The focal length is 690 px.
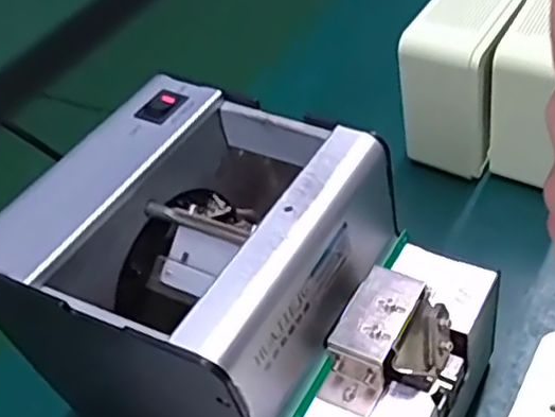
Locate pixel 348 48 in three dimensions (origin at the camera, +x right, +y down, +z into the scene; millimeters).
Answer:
(71, -153, 678)

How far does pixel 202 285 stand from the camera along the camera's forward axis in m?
0.299

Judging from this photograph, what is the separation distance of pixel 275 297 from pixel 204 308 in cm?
2.6

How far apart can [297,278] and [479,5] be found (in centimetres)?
25.3

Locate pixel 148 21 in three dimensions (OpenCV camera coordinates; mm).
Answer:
(-110, -169, 695)

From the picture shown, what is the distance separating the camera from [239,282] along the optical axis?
0.255 meters

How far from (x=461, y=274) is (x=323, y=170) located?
0.288 feet

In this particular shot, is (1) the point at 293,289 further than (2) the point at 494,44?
No

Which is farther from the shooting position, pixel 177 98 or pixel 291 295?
pixel 177 98

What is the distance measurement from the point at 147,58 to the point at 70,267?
39.4 cm

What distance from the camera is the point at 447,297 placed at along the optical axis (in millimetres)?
312

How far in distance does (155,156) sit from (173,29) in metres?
0.408

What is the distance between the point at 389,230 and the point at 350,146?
0.061 m

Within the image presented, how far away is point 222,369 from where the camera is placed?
0.237 metres

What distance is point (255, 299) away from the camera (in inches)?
9.95

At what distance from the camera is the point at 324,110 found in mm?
679

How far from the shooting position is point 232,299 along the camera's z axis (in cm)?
25.0

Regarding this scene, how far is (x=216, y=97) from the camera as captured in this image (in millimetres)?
336

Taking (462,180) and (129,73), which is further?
(129,73)

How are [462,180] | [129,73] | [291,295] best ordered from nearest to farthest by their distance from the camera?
[291,295], [462,180], [129,73]

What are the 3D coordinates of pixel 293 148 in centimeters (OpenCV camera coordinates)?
(0.9, -2.8, 32.9)

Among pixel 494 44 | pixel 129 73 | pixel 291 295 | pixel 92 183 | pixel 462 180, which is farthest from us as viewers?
pixel 129 73

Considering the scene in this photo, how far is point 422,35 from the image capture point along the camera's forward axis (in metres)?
0.420
